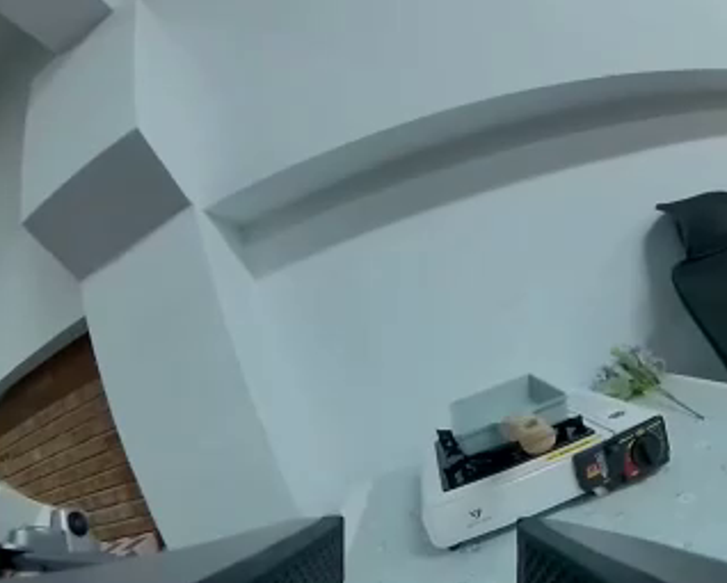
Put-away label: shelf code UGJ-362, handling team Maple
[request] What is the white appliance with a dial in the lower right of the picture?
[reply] A portable gas stove
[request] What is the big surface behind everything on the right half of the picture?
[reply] A plain, pale wall
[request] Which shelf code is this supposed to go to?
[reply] UGJ-362
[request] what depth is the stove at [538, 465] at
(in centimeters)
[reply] 33.7cm
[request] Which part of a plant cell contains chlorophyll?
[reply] The chloroplast
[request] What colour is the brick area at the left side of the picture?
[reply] Brown
